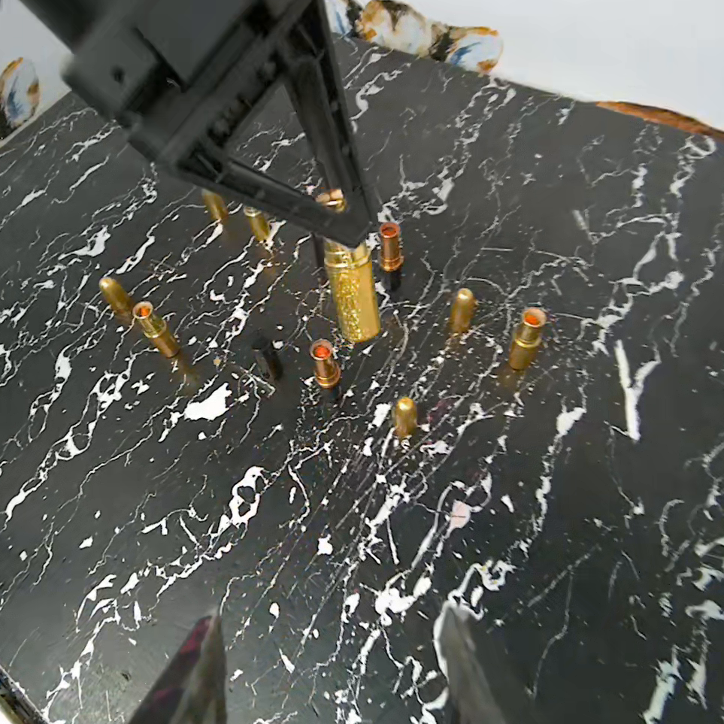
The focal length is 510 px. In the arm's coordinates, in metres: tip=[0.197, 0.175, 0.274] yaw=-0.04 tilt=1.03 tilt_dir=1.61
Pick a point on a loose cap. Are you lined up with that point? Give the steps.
Loose cap: at (406, 415)
Spot straight below the gripper: (392, 676)
Gap right in the picture ≈ 0.018 m
Gap up in the picture ≈ 0.155 m
Picture right, in the arm's axes = (cos(yaw), sin(yaw)) = (cos(-0.04), sin(-0.04)) = (0.999, -0.040)
Picture up, in the arm's axes = (-sin(yaw), cos(yaw)) = (0.040, 0.999)
Move = gap right * picture right + gap up * picture up = 0.018 * (0.999, -0.040) + 0.155 * (0.040, 0.999) = (0.024, 0.154) m
Target = tip + move = (0.197, 0.175) + (0.024, 0.154) = (0.221, 0.329) m
Length of the move = sqrt(0.024^2 + 0.154^2) = 0.156 m
Lined up (within 0.02 m)? 0.156 >= 0.02, so no
